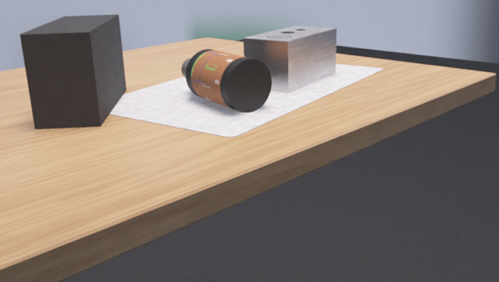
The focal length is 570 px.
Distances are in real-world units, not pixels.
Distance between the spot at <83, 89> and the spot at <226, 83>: 15.9 cm
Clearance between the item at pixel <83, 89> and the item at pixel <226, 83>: 8.2 cm
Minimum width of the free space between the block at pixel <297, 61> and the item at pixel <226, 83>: 3.9 cm
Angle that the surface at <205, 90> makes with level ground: 73°
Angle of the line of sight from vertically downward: 71°
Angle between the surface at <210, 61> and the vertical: 50°
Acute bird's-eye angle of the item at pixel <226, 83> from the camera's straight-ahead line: 34°
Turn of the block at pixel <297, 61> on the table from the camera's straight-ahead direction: 36°
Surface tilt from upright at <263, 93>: 0°
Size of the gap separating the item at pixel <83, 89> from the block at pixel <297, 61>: 16.8 cm
